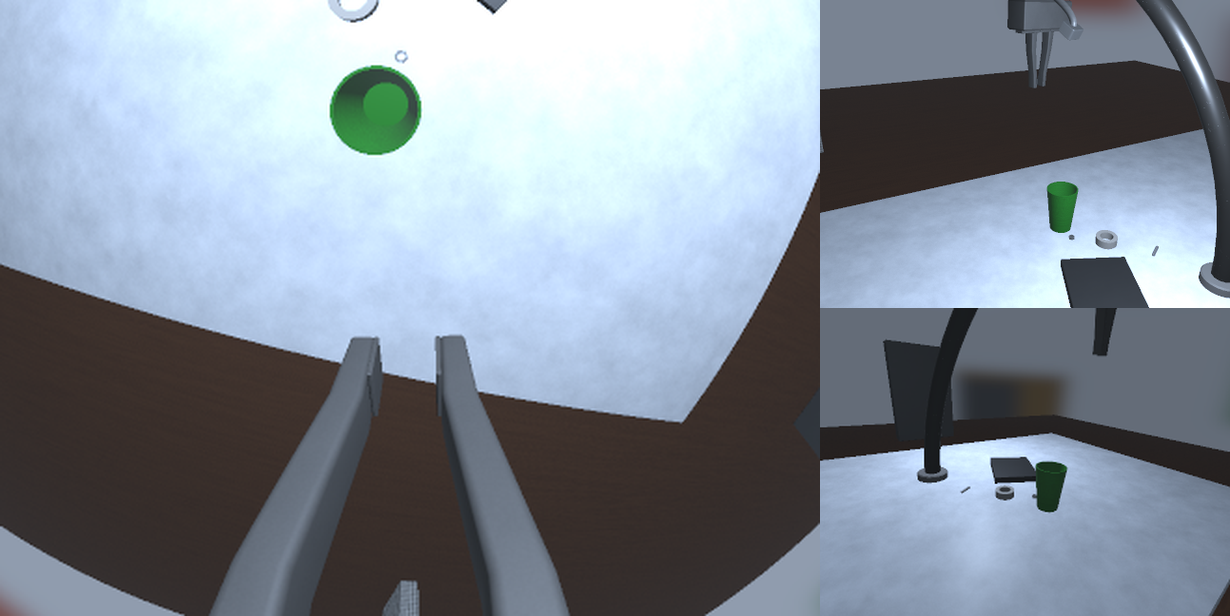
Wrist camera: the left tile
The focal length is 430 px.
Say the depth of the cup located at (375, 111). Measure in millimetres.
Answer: 429 mm
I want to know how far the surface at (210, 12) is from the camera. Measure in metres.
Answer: 0.370 m
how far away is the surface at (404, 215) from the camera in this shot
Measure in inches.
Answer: 19.4 in
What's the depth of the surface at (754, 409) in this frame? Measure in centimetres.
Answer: 148.5 cm
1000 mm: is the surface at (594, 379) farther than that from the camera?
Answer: No
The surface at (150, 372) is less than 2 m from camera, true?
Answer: Yes
